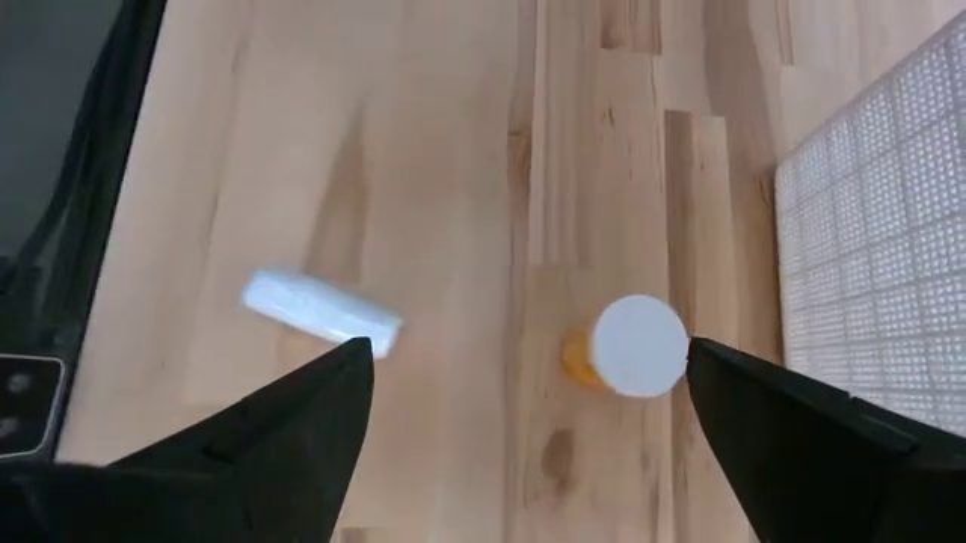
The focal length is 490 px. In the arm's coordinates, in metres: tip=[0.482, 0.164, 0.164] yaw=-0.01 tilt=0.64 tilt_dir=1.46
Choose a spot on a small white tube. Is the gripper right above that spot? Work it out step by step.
Small white tube: at (320, 309)
Going straight down, the gripper lands at: (486, 388)
Error right in the picture ≈ -0.085 m
Error up in the picture ≈ 0.036 m
Picture right, in the arm's axes = (cos(yaw), sin(yaw)) = (cos(-0.01), sin(-0.01)) = (1.000, -0.010)
Picture up, in the arm's axes = (-sin(yaw), cos(yaw)) = (0.010, 1.000)
Move = error right × picture right + error up × picture up = -0.085 × (1.000, -0.010) + 0.036 × (0.010, 1.000) = (-0.085, 0.037) m
New position = tip + move = (0.482, 0.164) + (-0.085, 0.037) = (0.397, 0.201) m
Distance to move = √((-0.085)² + 0.037²) = 0.093 m
Lined up (within 0.02 m)? 0.093 ≥ 0.02, so no
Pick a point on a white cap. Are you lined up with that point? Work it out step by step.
White cap: at (637, 347)
Going straight down, the gripper lands at: (486, 388)
Error right in the picture ≈ 0.063 m
Error up in the picture ≈ 0.015 m
Picture right, in the arm's axes = (cos(yaw), sin(yaw)) = (cos(-0.01), sin(-0.01)) = (1.000, -0.010)
Picture up, in the arm's axes = (-sin(yaw), cos(yaw)) = (0.010, 1.000)
Move = error right × picture right + error up × picture up = 0.063 × (1.000, -0.010) + 0.015 × (0.010, 1.000) = (0.063, 0.014) m
New position = tip + move = (0.482, 0.164) + (0.063, 0.014) = (0.545, 0.178) m
Distance to move = √(0.063² + 0.014²) = 0.065 m
Lined up (within 0.02 m)? 0.065 ≥ 0.02, so no
